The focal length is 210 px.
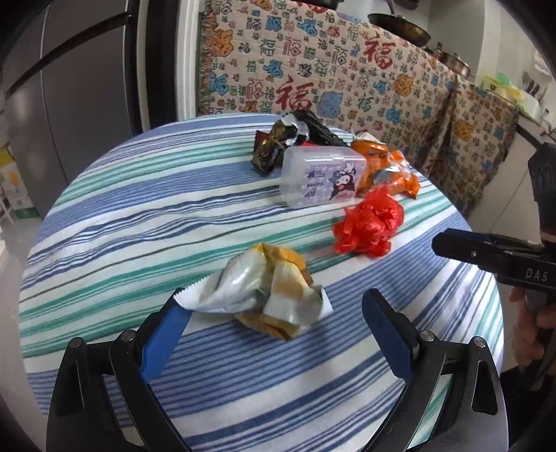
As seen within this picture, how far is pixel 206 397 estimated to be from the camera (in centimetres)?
9.6

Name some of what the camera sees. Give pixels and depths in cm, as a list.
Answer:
- striped round table (139, 216): 18.8 cm

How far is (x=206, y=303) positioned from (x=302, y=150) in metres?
0.161

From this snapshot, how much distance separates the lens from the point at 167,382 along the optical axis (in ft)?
0.318

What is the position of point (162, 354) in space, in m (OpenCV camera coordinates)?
(-0.049, 0.053, 0.071)

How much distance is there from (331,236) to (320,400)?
5.75 inches

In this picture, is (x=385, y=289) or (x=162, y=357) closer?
(x=162, y=357)

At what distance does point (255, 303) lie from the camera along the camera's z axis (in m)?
0.107

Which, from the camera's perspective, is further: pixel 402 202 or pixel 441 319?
pixel 402 202

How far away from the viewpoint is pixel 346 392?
108 mm

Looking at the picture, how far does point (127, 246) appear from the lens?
160mm

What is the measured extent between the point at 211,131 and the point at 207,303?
1.110 ft

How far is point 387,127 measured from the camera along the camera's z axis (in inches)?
26.17

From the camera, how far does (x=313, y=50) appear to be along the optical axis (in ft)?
1.488

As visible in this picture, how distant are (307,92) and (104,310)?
694 mm

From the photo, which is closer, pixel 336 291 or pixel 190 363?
pixel 190 363

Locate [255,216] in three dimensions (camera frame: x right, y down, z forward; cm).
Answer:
(-2.1, -1.3, 20.9)

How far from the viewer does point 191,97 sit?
1.646ft
